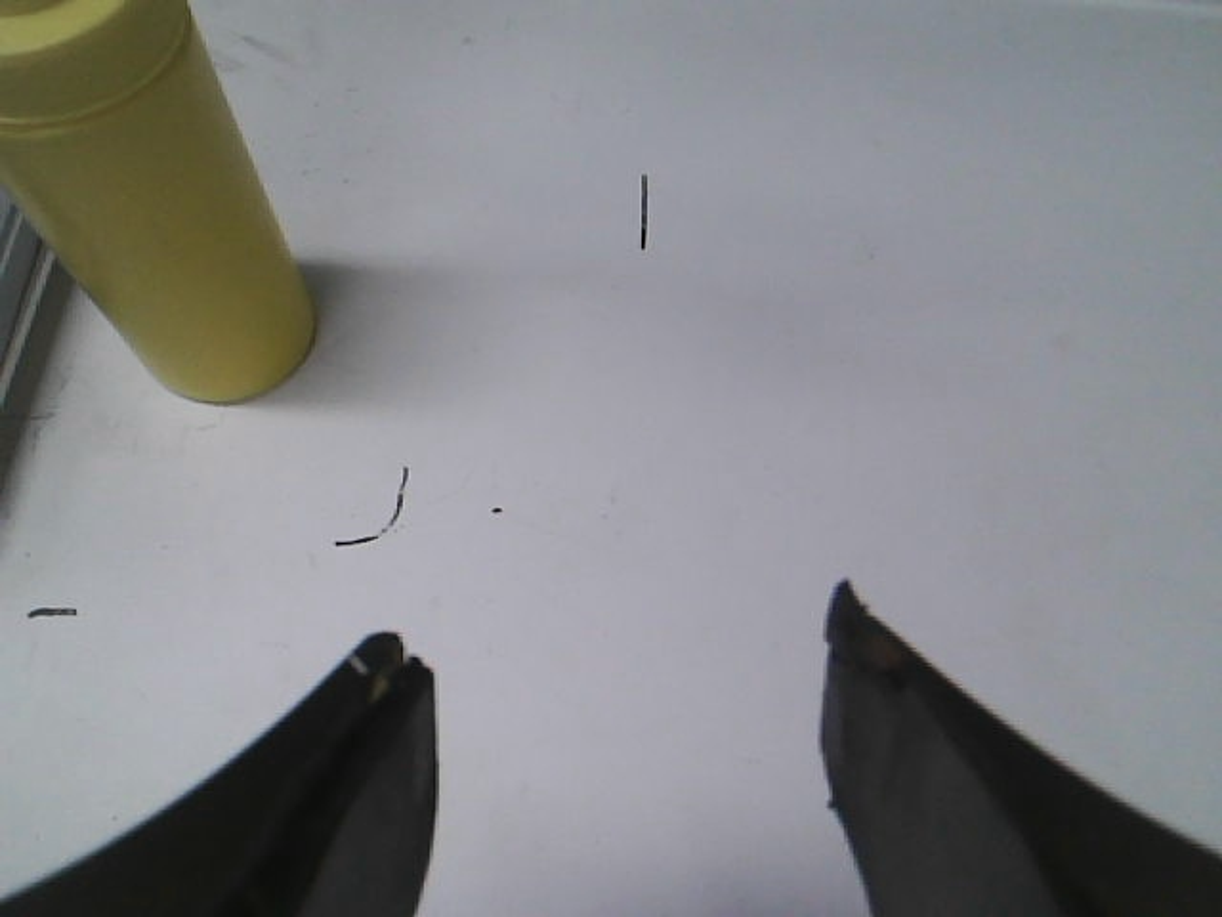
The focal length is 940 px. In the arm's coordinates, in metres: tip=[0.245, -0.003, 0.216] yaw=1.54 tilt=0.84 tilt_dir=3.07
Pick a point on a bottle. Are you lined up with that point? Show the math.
Bottle: pixel (144, 191)
Going straight down, the gripper lands at: (604, 836)
Error right in the picture ≈ -0.119 m
Error up in the picture ≈ 0.146 m
Picture right, in the arm's axes = (cos(yaw), sin(yaw)) = (cos(1.54), sin(1.54)) = (0.031, 1.000)
Picture up, in the arm's axes = (-sin(yaw), cos(yaw)) = (-1.000, 0.031)
Move = error right * picture right + error up * picture up = -0.119 * (0.031, 1.000) + 0.146 * (-1.000, 0.031) = (-0.150, -0.114) m
Target = tip + move = (0.245, -0.003) + (-0.150, -0.114) = (0.095, -0.117) m
Distance to move = sqrt((-0.150)^2 + (-0.114)^2) = 0.188 m
Lined up (within 0.02 m)? 0.188 >= 0.02, so no
